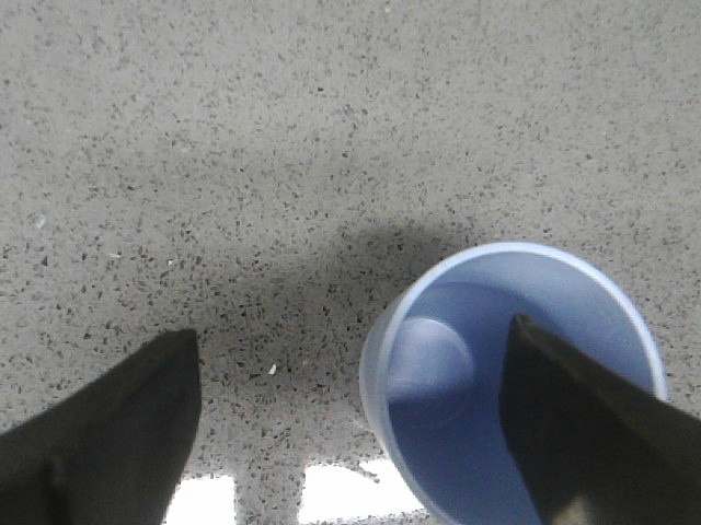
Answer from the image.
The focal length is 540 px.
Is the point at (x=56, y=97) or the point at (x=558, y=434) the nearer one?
The point at (x=558, y=434).
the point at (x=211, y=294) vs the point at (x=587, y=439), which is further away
The point at (x=211, y=294).
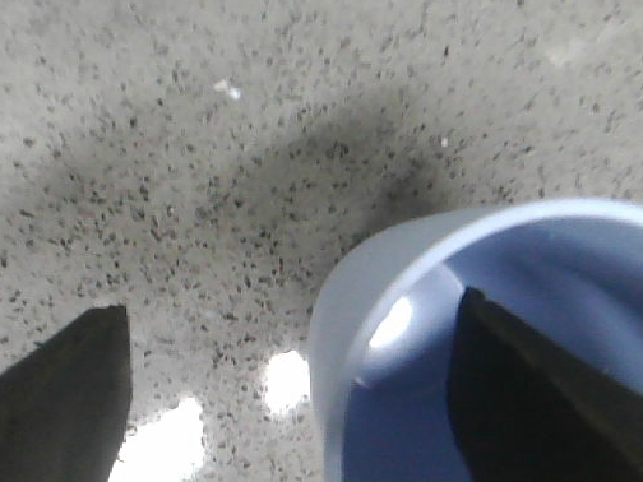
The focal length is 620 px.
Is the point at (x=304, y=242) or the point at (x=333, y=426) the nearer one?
The point at (x=333, y=426).
